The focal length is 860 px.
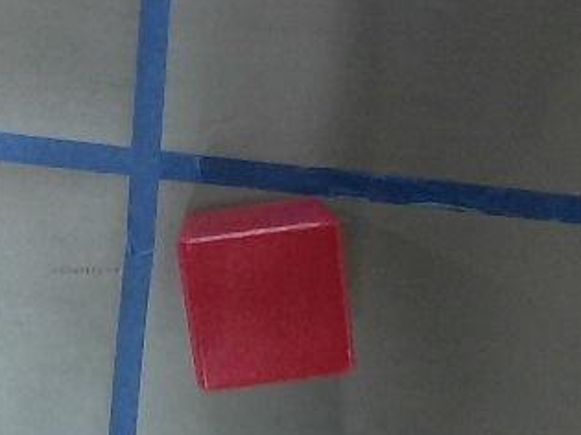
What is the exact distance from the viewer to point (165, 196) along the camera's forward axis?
299 millimetres

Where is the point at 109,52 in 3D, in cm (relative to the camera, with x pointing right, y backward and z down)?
(-6.1, -29.1, -5.5)

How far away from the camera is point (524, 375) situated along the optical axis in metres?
0.319

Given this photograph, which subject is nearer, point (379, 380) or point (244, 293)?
point (244, 293)

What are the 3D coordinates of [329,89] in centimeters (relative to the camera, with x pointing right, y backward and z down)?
(1.3, -29.9, -4.3)

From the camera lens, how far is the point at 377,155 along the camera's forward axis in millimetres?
303

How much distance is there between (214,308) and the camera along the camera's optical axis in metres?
0.257

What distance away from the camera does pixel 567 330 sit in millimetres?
318

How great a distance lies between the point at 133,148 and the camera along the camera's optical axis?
29.6 centimetres

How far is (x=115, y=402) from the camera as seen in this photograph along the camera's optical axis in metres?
0.308

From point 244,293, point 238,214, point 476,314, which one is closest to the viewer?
point 244,293

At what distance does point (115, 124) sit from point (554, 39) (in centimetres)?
15.1

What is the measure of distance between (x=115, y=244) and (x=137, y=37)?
2.77 inches

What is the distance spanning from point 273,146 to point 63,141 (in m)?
0.072

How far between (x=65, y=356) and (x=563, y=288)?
18.2cm

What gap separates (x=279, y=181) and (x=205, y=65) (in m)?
0.046

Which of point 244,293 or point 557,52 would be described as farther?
point 557,52

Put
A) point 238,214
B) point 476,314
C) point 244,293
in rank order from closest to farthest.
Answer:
point 244,293
point 238,214
point 476,314

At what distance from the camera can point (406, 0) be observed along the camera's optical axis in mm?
297

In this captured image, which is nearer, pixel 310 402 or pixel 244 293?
pixel 244 293

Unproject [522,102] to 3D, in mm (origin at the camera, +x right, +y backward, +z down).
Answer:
(79, -304, -39)

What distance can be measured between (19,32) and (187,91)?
0.192 ft

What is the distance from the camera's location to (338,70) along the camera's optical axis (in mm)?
298
